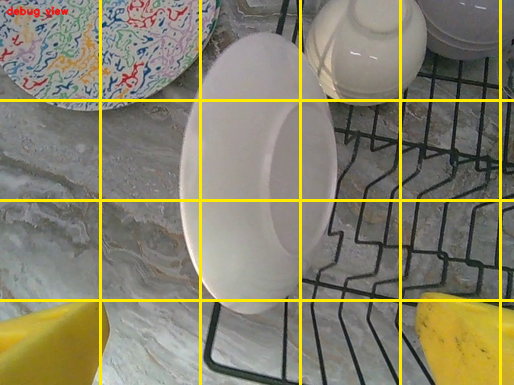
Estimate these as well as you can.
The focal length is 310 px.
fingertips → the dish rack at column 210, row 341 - 116 millimetres.
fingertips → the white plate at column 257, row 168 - 99 millimetres.
